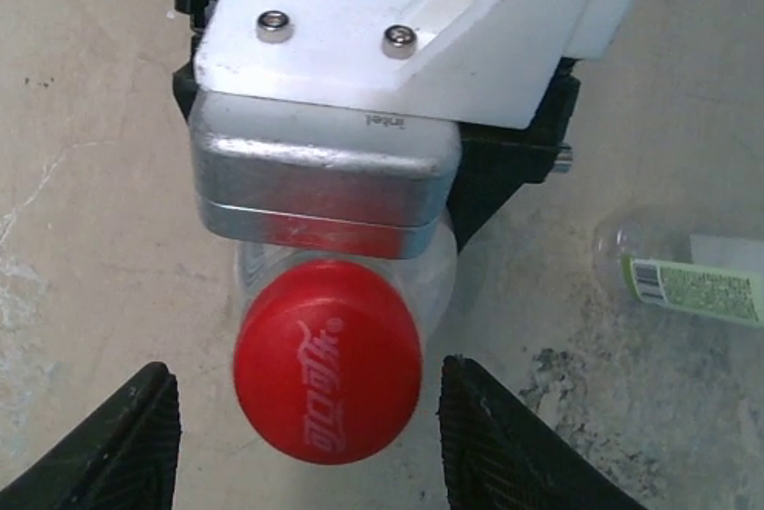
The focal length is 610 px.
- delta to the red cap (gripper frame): right: 2 mm, then up: 7 mm, then back: 1 mm
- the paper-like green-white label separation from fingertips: 332 mm
